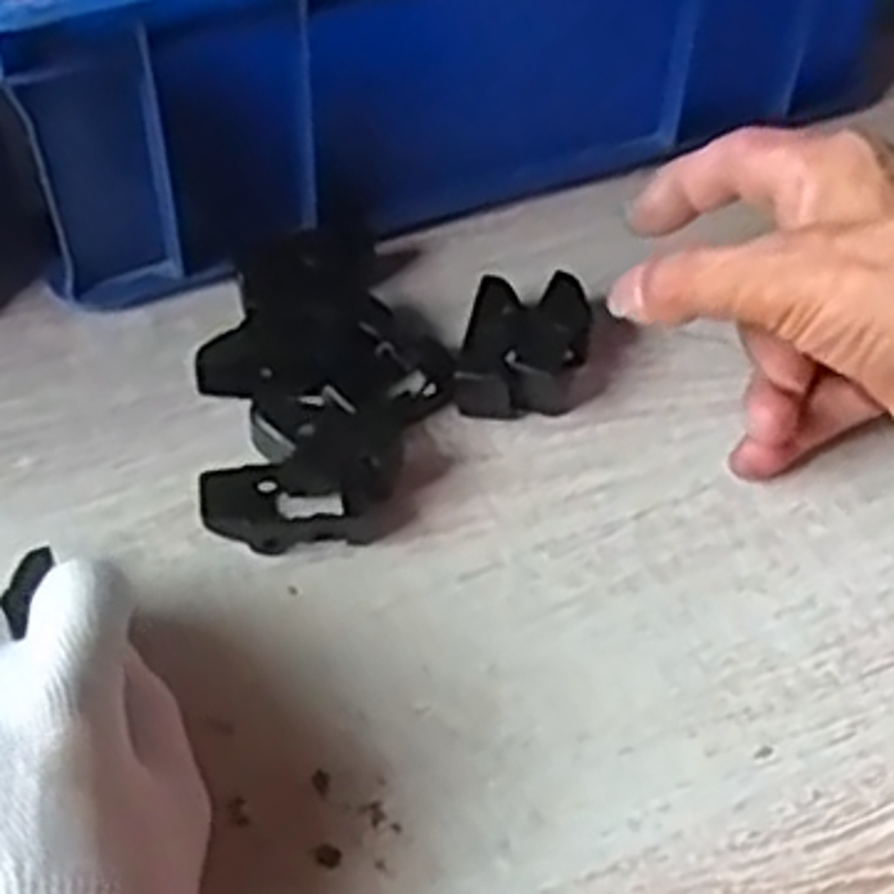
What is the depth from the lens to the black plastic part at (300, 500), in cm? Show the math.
Edge pixels: (198, 507), (401, 473)
Real size across the line of sight: about 6.4 cm
Size in pixels = sqrt((401 - 198)^2 + (507 - 473)^2) = 206 px
Focal length: about 1450 px
Distance from the camera = focal length * real size / size in pixels = 1450 * 6.4 / 206 = 45.0 cm
